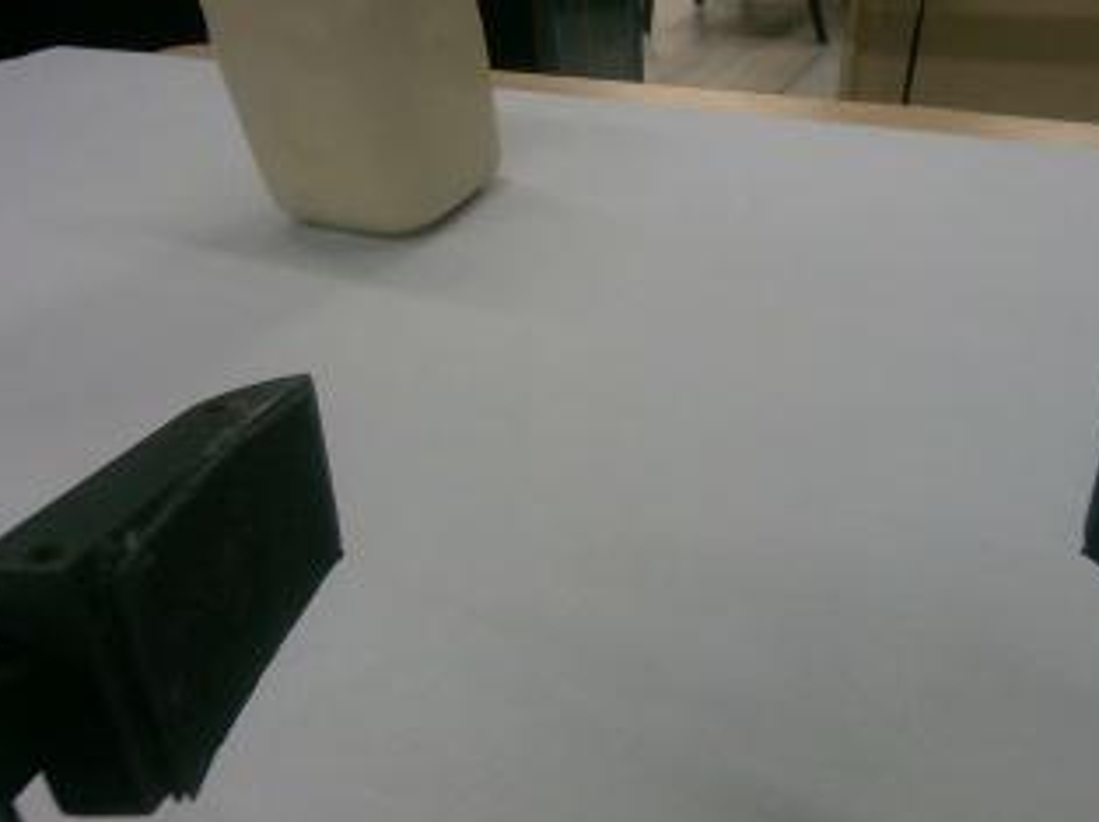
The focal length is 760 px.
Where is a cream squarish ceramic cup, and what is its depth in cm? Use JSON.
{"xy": [355, 75], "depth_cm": 26.3}
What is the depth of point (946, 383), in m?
0.21
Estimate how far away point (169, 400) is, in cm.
22.9
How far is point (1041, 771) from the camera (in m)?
0.13
